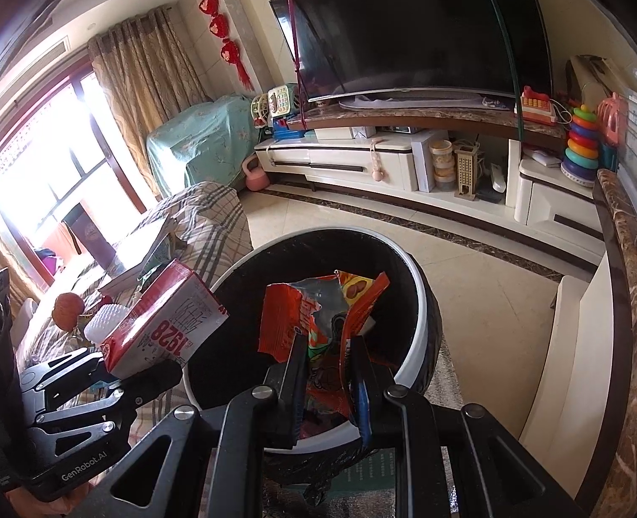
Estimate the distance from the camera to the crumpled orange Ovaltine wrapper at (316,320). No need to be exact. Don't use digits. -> eleven centimetres
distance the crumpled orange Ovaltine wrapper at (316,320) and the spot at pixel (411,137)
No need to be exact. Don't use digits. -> one hundred one centimetres
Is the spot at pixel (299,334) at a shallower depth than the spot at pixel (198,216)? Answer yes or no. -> yes
